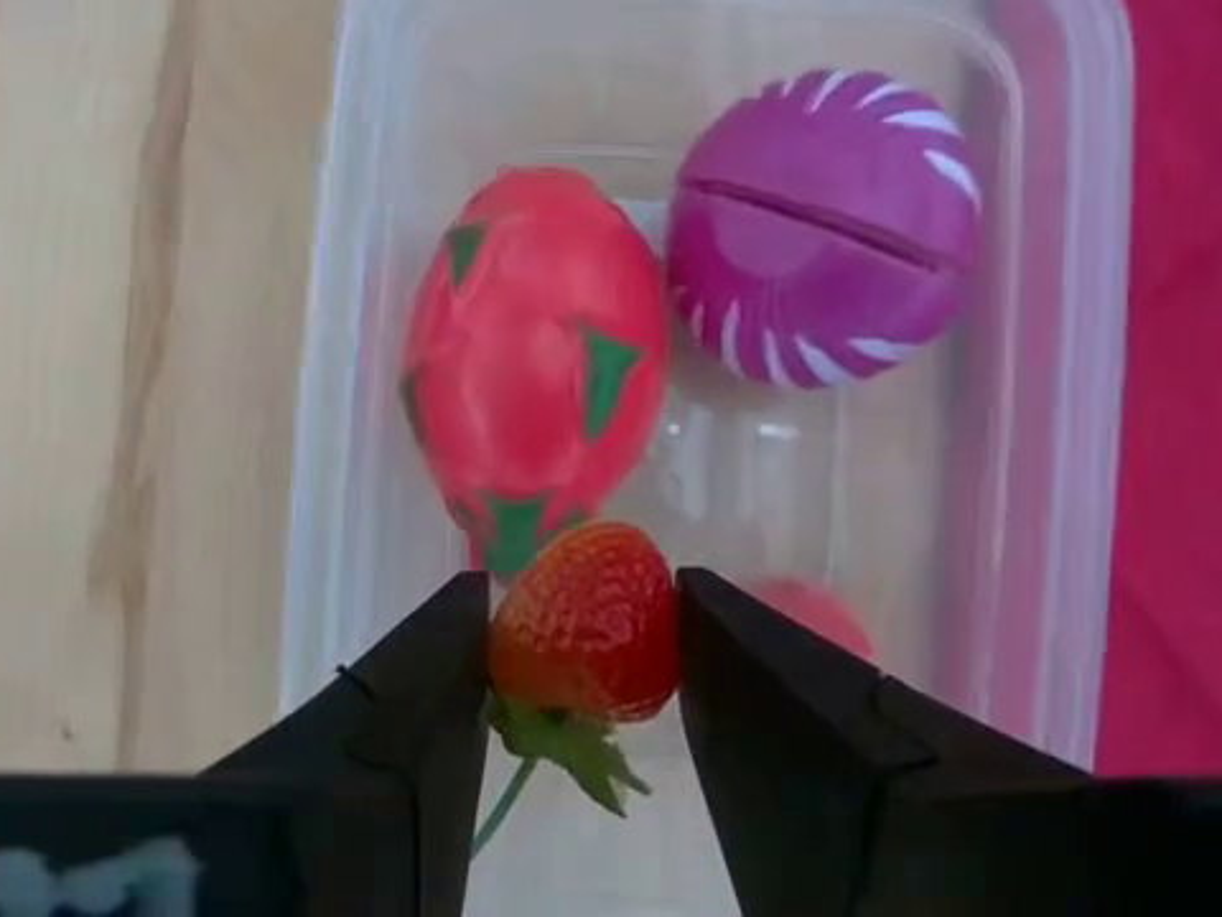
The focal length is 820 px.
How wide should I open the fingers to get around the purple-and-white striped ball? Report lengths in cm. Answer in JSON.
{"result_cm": 5.0}
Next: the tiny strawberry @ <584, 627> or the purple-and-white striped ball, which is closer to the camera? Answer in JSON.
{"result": "tiny strawberry"}
